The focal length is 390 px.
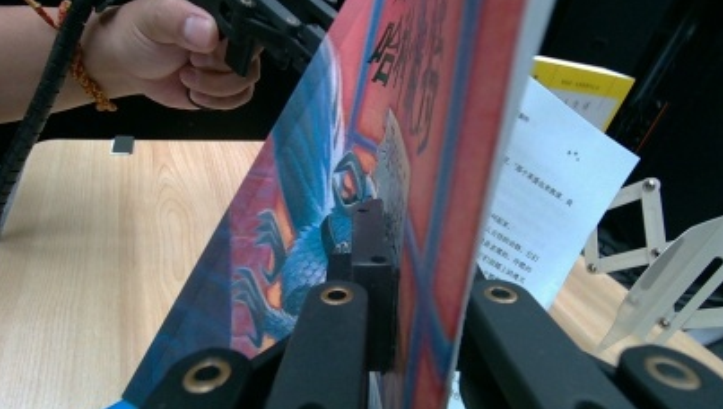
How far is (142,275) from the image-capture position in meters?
0.316

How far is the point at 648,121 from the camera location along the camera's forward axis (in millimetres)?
1762

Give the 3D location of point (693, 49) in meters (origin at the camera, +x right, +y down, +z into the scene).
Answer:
(1.391, -0.651, 1.619)

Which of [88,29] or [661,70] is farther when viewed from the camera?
[661,70]

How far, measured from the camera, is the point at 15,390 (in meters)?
0.225

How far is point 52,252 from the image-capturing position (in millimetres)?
315

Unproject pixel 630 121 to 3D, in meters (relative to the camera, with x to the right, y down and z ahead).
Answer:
(1.287, -0.399, 1.846)

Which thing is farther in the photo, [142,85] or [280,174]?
[142,85]

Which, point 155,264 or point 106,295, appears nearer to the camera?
point 106,295

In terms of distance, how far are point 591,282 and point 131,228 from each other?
0.498 metres

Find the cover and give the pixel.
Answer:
(343, 212)

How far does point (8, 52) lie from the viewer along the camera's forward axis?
0.255 m

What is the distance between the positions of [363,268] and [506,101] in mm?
48

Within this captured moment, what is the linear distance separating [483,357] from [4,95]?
1.139 feet

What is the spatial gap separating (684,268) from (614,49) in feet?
4.686

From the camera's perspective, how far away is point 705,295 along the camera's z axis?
0.306 metres

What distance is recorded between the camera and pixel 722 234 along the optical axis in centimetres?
28.9

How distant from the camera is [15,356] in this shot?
0.241 metres
